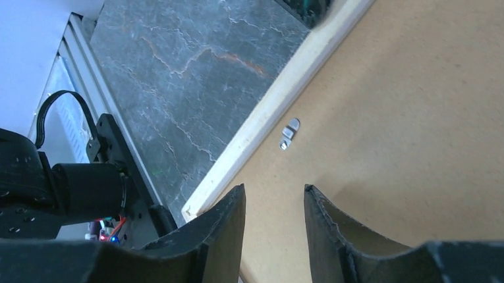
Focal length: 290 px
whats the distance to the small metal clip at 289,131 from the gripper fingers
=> The separation between the fingertips and the small metal clip at 289,131 measures 0.053 m.
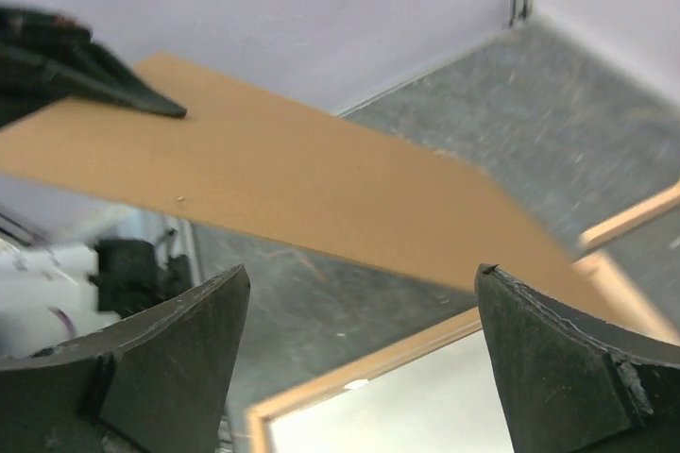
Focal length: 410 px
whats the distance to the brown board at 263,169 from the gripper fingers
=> The separation between the fingertips and the brown board at 263,169 measures 0.143 m.
